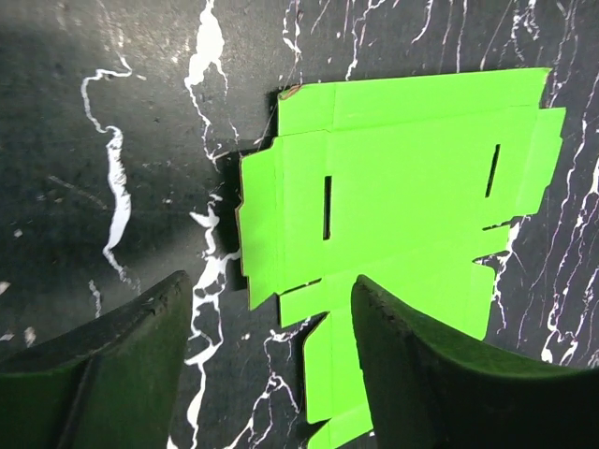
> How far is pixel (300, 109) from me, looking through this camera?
17.6 cm or so.
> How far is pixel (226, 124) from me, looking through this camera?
16.8 cm or so.
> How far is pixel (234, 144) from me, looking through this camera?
17.2 cm or so.
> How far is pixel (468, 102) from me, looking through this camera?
22.8 cm or so.
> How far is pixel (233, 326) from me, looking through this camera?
20.3 cm or so.
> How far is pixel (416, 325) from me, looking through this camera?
9.3 cm or so.
